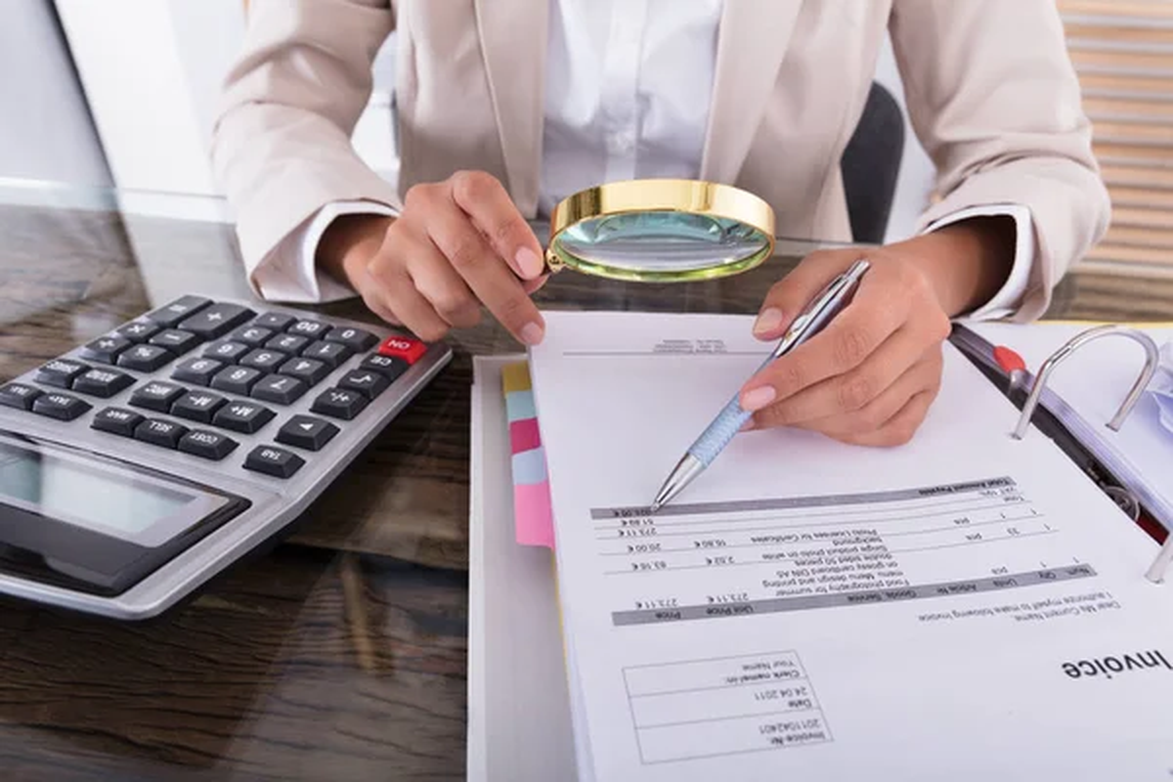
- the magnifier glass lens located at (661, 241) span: 8.8 cm
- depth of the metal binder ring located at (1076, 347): 38.8 cm
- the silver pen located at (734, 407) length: 13.5 cm
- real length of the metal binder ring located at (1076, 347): 6.5 cm
